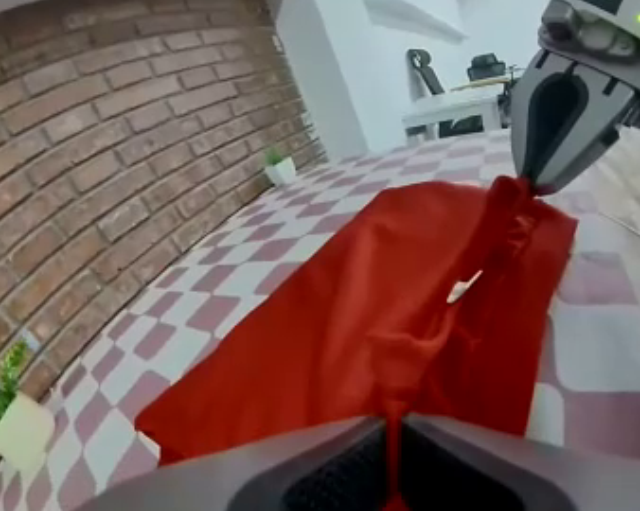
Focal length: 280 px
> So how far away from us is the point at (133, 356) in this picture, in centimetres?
Around 38.7 centimetres.
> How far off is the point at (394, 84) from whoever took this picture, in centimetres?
Around 180.4 centimetres.
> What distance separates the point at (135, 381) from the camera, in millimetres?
Around 331 millimetres.
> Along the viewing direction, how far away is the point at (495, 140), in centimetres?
Around 53.2 centimetres.
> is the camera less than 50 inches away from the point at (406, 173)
Yes.
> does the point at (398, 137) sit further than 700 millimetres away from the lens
Yes.
